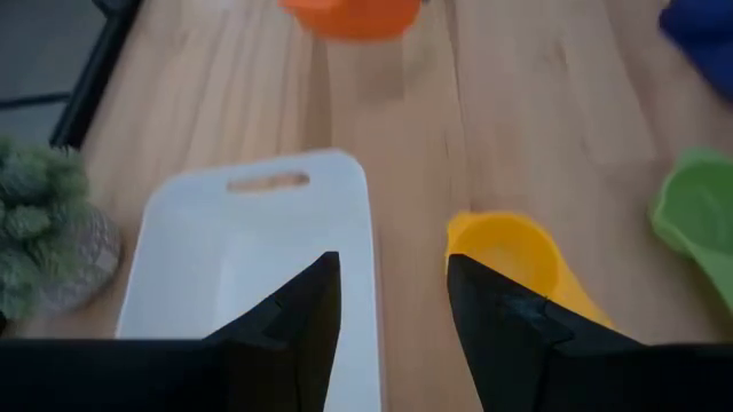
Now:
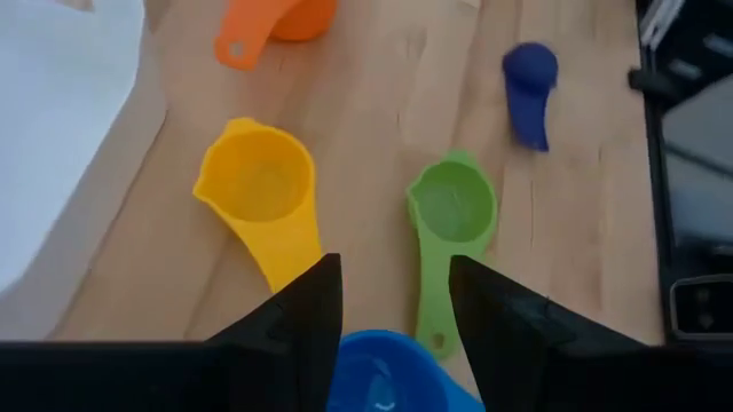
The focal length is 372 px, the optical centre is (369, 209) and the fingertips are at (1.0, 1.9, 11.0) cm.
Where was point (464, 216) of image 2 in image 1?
[729, 218]
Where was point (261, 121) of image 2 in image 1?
[473, 210]
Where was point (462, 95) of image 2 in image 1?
[635, 86]
